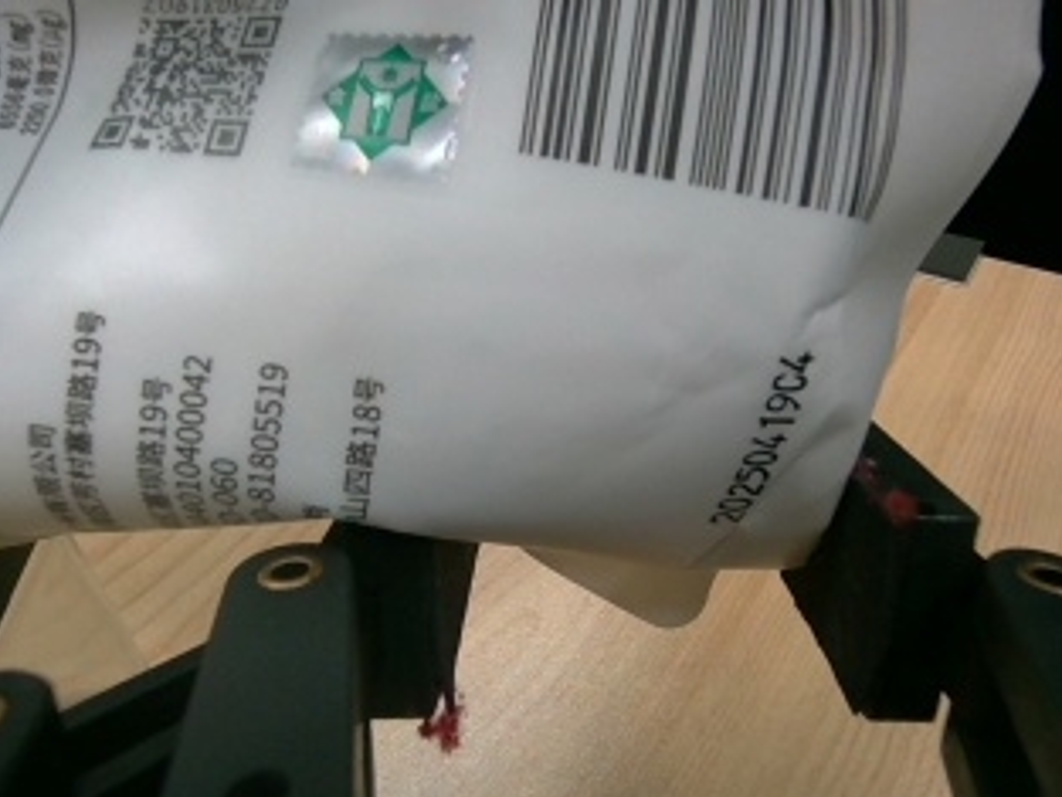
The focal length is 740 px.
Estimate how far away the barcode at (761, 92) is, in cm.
5.5
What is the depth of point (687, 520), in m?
0.063
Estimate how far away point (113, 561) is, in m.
0.197
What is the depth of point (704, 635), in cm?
17.7
